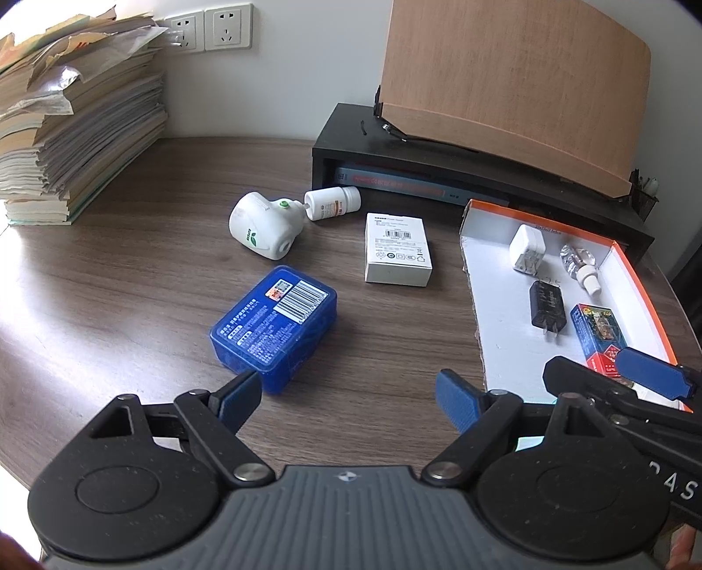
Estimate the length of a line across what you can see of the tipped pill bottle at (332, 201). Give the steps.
Real size ≈ 3.3 cm
Opposite edges: (329, 187), (336, 216)
Size in the image = √((336 − 329)² + (216 − 187)²) = 30 px
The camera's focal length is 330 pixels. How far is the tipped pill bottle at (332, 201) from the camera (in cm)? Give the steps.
Depth = focal length × real size ÷ size in the image = 330 × 3.3 ÷ 30 = 36.3 cm
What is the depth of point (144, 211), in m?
0.349
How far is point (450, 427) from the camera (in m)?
0.216
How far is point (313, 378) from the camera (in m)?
0.234
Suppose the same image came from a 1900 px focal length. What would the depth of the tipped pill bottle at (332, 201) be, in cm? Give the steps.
Depth = focal length × real size ÷ size in the image = 1900 × 3.3 ÷ 30 = 209.0 cm
